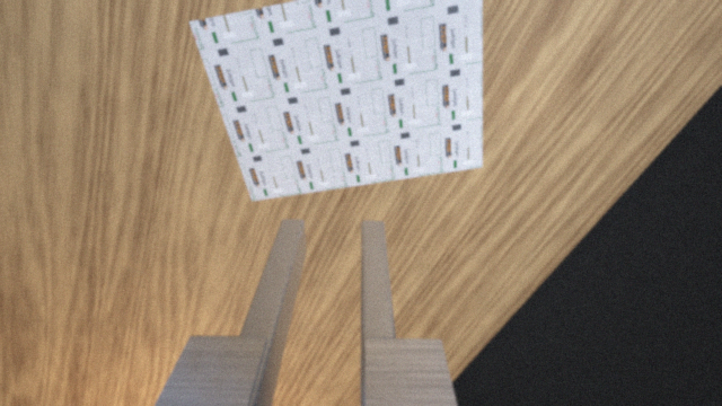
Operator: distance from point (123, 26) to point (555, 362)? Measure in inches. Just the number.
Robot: 90.2
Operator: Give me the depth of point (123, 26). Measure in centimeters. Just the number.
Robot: 35.1
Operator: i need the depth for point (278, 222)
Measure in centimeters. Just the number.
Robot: 45.9
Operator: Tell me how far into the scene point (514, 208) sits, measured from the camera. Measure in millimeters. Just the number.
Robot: 447
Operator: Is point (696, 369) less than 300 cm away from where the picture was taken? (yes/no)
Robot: yes
